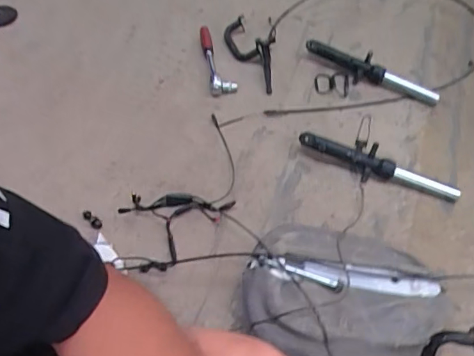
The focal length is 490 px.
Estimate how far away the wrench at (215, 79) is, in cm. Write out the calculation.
Opposite edges: (205, 25), (219, 96)
Real size across the view: about 16.2 cm
Apparent size = sqrt((219 - 205)^2 + (96 - 25)^2) = 72 px
Depth = focal length * real size / apparent size = 490 * 16.2 / 72 = 110.2 cm
